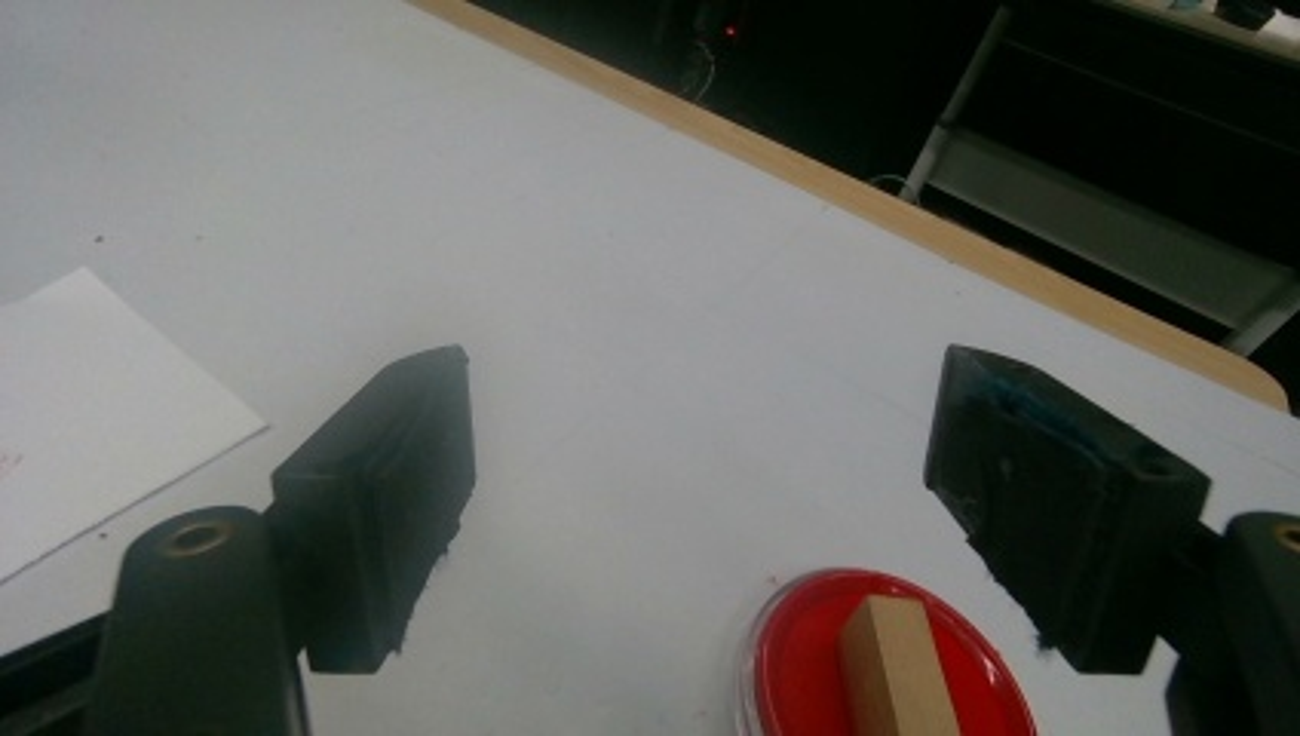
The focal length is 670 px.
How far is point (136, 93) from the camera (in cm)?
34.6
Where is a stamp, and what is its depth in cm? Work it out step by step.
Pixel: (890, 670)
Opposite edges: (848, 677), (938, 661)
Size in the image = √((938 - 848)² + (677 - 661)²) = 91 px
Actual size ≈ 2.3 cm
Distance = focal length · actual size / size in the image = 670 · 2.3 / 91 = 16.9 cm
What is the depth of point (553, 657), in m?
0.178
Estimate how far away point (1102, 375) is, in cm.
33.6
